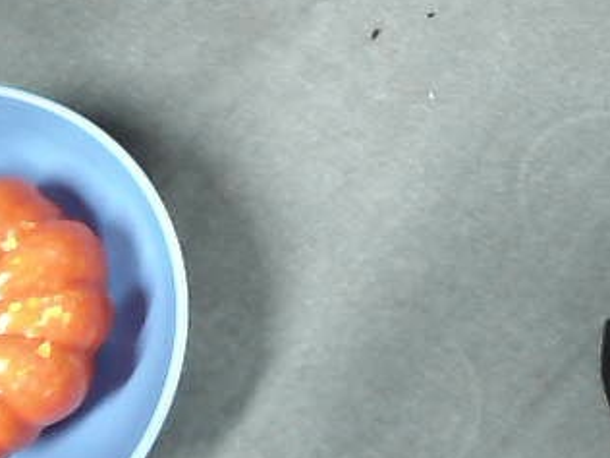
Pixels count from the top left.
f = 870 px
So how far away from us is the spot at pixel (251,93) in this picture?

12 inches

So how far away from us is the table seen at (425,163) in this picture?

12 inches

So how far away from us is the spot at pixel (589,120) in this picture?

12 inches

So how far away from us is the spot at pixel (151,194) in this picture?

10 inches

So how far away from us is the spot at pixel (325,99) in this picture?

12 inches

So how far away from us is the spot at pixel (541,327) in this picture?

12 inches

